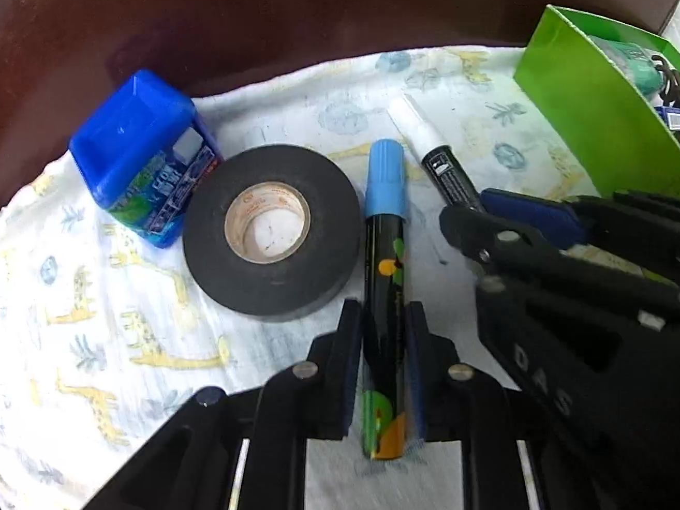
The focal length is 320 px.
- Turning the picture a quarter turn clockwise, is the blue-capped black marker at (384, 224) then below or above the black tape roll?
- Below
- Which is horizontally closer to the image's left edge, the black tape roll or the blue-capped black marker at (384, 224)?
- The black tape roll
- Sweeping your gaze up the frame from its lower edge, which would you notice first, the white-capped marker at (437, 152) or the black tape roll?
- The black tape roll
